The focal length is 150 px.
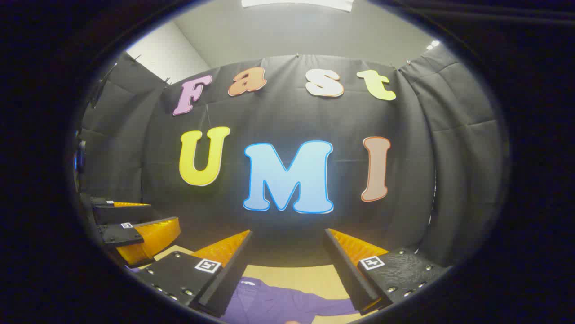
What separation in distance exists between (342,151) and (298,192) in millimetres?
283

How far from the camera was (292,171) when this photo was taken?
593mm

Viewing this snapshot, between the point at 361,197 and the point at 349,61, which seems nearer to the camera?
the point at 361,197

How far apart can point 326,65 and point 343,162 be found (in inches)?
29.32

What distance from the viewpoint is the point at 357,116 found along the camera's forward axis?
63.2cm

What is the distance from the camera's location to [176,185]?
0.590 m

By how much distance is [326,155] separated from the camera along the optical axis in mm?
598

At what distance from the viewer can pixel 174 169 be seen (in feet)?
1.964

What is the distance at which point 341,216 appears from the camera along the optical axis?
0.572 metres

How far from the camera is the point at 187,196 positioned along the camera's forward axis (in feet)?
1.925

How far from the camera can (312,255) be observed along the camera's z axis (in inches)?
21.96

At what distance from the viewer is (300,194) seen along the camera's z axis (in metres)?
0.577

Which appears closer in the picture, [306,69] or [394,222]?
[394,222]

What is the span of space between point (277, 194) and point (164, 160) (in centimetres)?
68.5

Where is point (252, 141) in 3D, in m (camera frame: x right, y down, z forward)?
(-0.163, -0.122, 0.638)

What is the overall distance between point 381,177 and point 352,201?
20.4 cm

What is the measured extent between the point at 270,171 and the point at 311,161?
0.175 m

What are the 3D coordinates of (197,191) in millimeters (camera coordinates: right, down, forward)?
(-440, 140, 595)

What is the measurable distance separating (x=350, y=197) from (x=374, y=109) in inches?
21.59

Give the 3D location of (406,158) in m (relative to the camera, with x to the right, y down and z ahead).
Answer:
(0.641, -0.046, 0.592)
